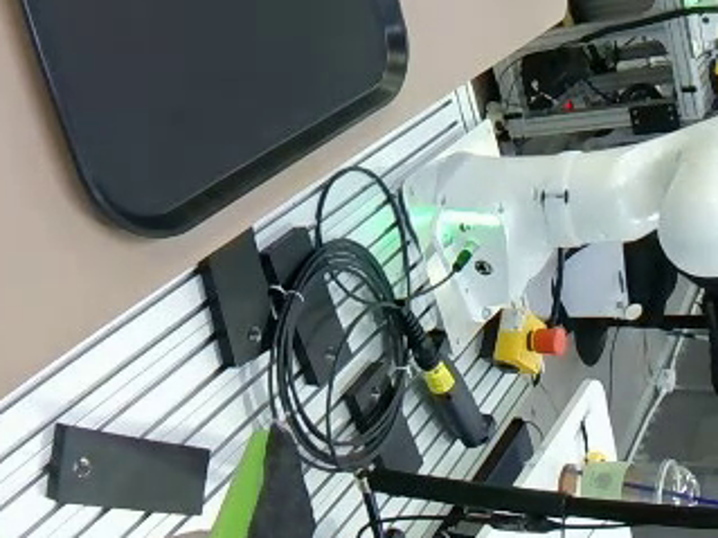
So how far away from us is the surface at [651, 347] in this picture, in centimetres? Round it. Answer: 399 centimetres.
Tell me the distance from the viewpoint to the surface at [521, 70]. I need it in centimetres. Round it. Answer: 281 centimetres.
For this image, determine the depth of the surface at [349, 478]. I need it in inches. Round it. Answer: 34 inches.
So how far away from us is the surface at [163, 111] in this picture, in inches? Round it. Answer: 19 inches.
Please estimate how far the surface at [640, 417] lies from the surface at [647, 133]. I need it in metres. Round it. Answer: 1.94 metres.
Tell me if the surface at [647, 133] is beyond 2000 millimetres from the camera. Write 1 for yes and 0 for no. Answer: 1
